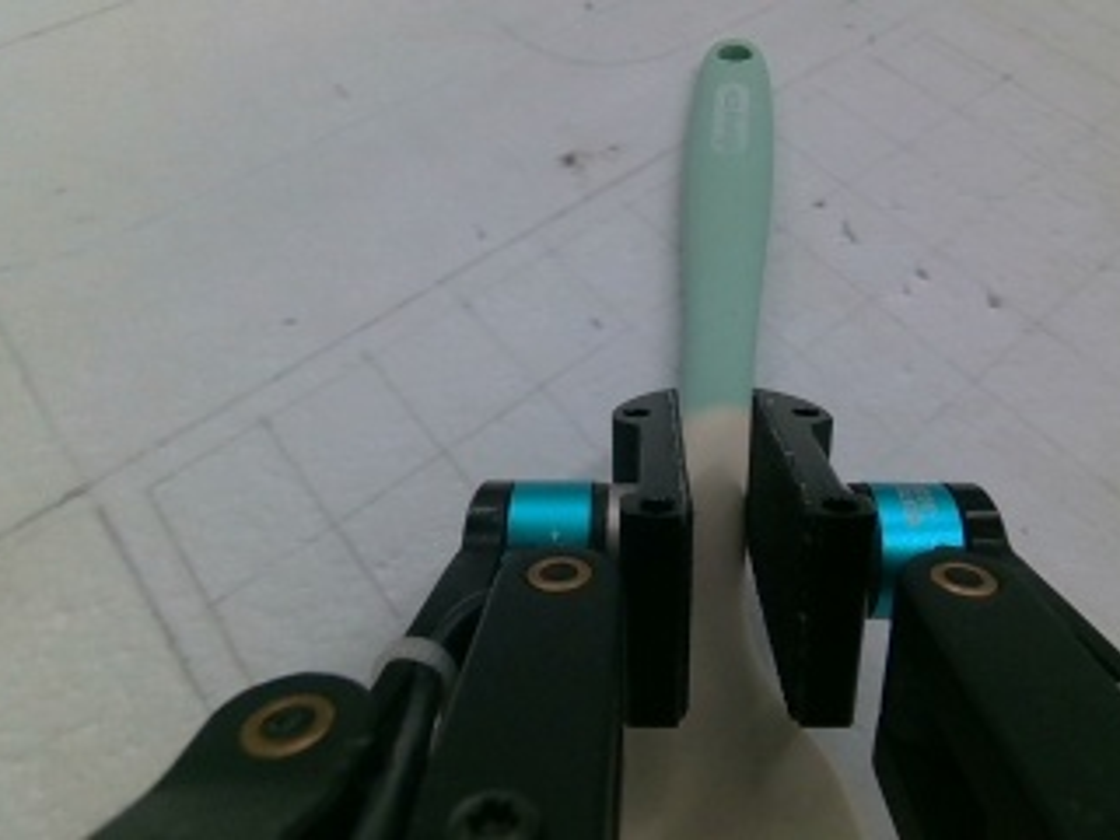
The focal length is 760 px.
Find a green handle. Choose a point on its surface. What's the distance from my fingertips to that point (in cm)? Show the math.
Where the fingertips would meet: at (710, 461), depth ~ 11.2 cm
Green handle: at (729, 131), depth ~ 15.5 cm
Ahead = object depth - fingertip depth = 15.5 - 11.2 = 4.3 cm
Right of the fingertips ~ 0.8 cm
Down from the fingertips ~ -6.5 cm
Total distance = sqrt(ahead**2 + right**2 + down**2) = sqrt(4.3**2 + 0.8**2 + (-6.5)**2) = 7.8 cm
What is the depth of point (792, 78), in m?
0.177
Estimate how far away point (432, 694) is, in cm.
6.3
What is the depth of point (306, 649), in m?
0.106
